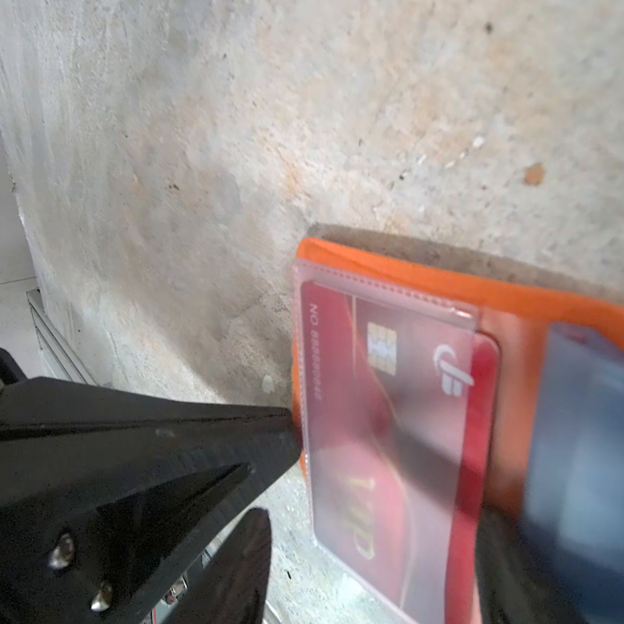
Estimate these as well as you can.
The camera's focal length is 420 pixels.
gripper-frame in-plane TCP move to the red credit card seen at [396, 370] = Right: 1 centimeter / up: 3 centimeters.
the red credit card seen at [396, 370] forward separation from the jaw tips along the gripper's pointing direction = 2 centimeters.
